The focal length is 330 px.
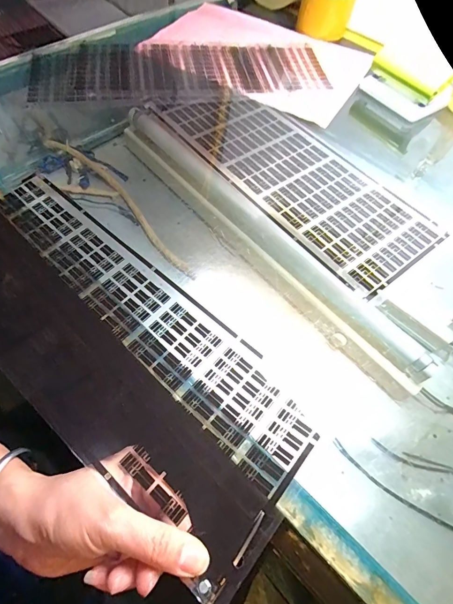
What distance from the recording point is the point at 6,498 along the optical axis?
0.597 ft

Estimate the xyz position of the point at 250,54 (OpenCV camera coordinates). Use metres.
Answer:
(0.031, -0.367, 0.515)

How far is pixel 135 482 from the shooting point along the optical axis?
20.5 centimetres

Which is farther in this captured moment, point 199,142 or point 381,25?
point 381,25

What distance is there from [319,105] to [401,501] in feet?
1.63

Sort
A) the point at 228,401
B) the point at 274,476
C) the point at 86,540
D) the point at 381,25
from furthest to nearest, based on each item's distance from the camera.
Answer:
the point at 381,25, the point at 228,401, the point at 274,476, the point at 86,540

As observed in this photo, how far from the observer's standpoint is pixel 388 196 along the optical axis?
39.4cm

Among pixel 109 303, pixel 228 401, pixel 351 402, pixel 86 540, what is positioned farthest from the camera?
pixel 351 402

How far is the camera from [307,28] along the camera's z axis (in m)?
0.57

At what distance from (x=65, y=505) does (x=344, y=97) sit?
56.9 centimetres

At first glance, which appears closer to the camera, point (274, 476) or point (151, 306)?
point (274, 476)

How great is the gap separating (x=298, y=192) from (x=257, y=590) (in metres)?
0.91

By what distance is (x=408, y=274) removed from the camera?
56.5 centimetres

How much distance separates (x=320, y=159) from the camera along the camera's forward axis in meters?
0.41

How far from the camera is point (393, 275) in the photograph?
333mm

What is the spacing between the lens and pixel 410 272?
57.0cm

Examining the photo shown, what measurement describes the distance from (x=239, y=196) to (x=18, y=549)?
18.01 inches

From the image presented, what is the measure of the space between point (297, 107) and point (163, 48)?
8.59 inches

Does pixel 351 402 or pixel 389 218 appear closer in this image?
pixel 389 218

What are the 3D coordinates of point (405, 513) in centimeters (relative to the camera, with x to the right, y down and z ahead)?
(19.2, 23.3, 38.2)

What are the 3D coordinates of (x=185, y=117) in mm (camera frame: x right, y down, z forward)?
(-54, -228, 417)

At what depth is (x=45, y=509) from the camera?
17.5 centimetres

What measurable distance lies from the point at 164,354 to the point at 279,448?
4.16 inches
